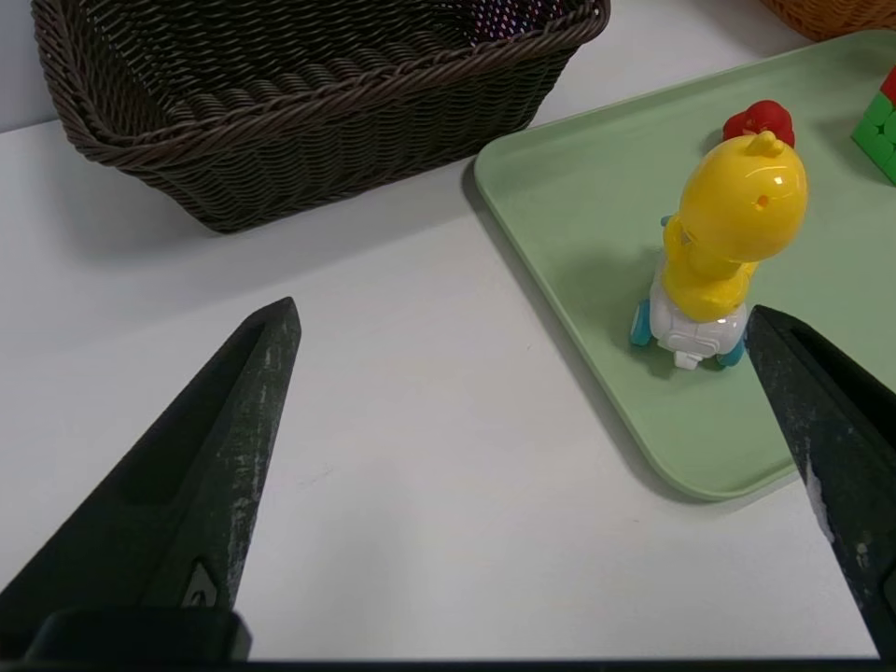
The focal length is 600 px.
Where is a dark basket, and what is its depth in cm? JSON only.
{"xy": [270, 105], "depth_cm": 28.6}
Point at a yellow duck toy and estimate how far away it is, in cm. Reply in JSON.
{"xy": [734, 225], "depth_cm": 24.6}
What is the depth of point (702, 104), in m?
0.44
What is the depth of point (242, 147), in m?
0.29
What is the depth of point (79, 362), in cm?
32.6
